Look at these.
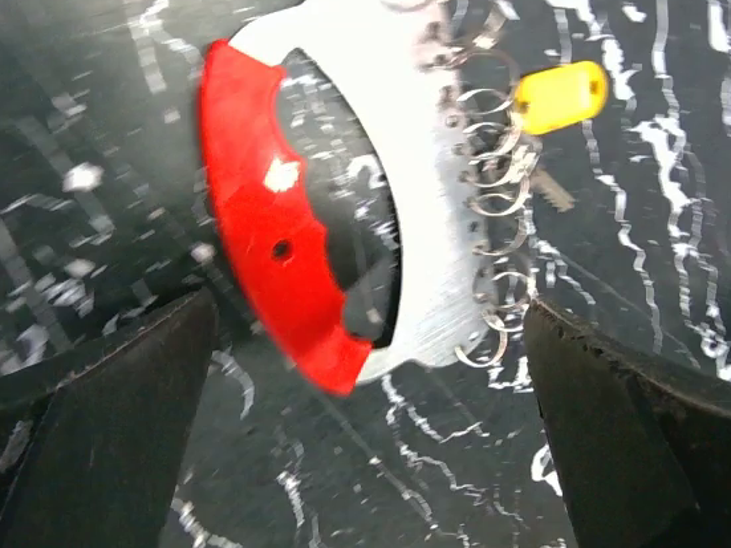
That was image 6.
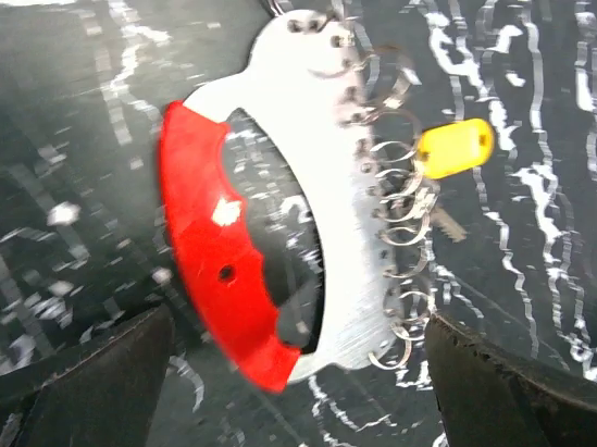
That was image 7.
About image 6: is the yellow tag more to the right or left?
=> right
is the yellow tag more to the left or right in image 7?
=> right
